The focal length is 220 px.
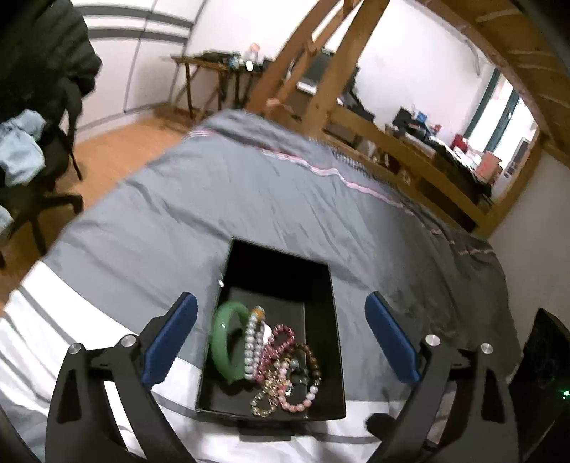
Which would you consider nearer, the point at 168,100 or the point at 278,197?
the point at 278,197

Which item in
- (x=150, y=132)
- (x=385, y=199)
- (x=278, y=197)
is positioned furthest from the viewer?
(x=150, y=132)

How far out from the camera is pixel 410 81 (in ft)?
4.48

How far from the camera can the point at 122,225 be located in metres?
0.23

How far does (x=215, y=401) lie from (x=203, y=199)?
27.8cm

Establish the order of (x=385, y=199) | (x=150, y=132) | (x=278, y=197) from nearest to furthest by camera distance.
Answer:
(x=278, y=197), (x=385, y=199), (x=150, y=132)

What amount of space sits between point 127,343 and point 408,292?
1.410ft

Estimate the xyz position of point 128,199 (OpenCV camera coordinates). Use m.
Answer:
(-0.234, -0.057, 0.270)

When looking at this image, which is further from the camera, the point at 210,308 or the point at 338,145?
the point at 338,145

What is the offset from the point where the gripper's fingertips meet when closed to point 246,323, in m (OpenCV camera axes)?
(-0.037, 0.054, 0.081)

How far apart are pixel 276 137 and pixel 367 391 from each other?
581 mm

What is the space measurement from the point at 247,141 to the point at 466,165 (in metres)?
1.12

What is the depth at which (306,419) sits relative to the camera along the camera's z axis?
0.406 ft

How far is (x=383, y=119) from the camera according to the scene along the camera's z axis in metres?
1.66

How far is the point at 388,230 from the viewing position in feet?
1.56

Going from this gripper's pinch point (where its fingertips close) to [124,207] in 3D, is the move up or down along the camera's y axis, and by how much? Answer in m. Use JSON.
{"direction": "up", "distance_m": 0.079}

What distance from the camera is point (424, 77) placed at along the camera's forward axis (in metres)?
1.28

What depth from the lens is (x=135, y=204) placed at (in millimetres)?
270

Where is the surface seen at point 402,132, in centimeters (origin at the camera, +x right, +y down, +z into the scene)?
(79.5, -70.2, 119.5)

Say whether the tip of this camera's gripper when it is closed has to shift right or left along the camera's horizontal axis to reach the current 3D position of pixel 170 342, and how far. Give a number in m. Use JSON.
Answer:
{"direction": "left", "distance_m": 0.048}

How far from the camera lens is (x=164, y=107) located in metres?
1.92

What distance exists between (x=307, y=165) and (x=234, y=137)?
0.657ft

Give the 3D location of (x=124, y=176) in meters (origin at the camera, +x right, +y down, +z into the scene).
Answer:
(-0.967, -0.374, 1.053)

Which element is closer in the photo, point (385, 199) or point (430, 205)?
point (385, 199)

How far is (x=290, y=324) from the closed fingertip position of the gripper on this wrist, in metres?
0.14

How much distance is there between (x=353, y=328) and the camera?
0.26 meters

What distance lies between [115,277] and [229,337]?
142mm
